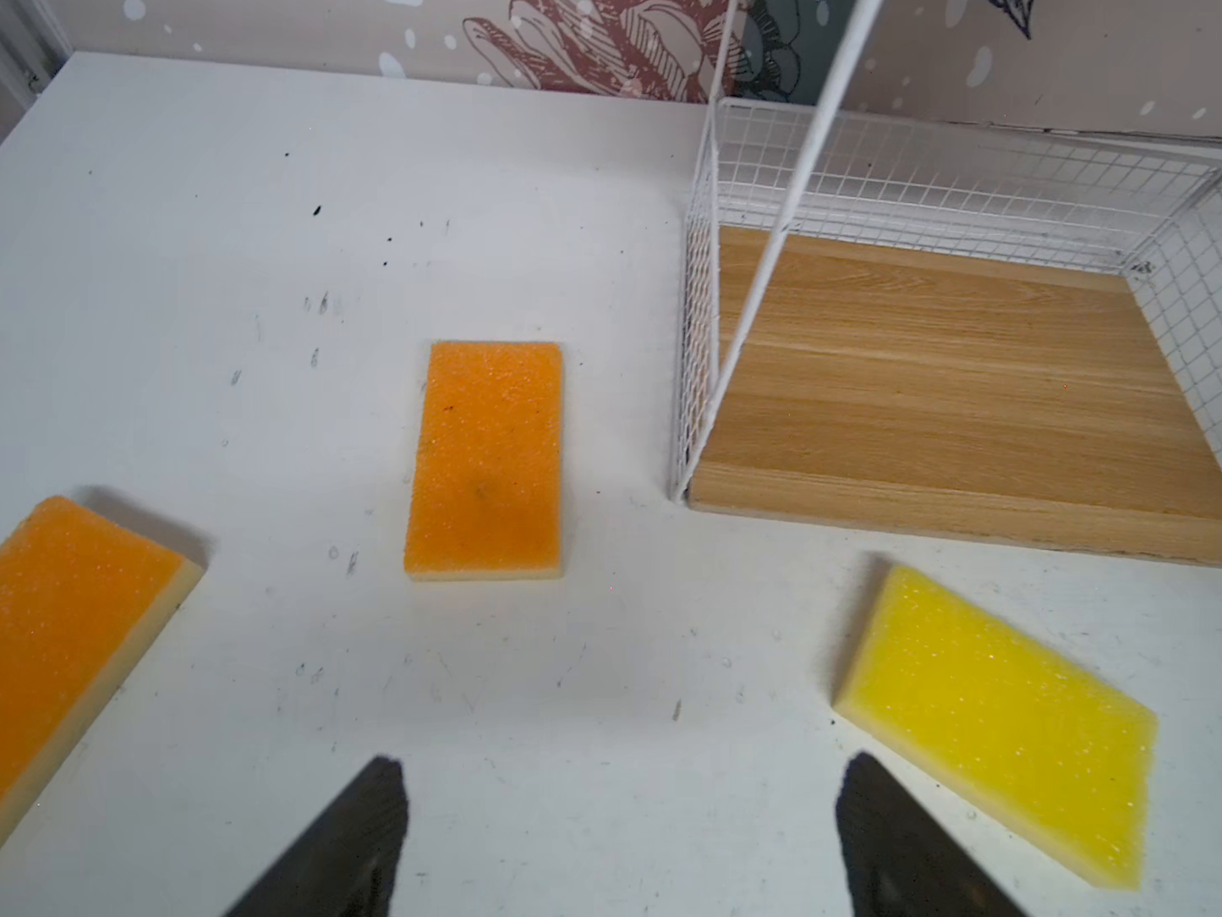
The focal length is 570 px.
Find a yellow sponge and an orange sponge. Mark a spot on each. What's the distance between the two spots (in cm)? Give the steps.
Yellow sponge: pixel (984, 707), depth ≈ 23.7 cm
Orange sponge: pixel (482, 527), depth ≈ 25.6 cm
Difference in the image plane ≈ 22.3 cm
Depth difference = 25.6 − 23.7 = 1.9 cm
Distance = √(difference in the image plane² + depth difference²) = √(22.3² + 1.9²) = 22.4 cm
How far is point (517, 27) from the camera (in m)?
0.446
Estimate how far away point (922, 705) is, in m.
0.235
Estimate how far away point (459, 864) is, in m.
0.214
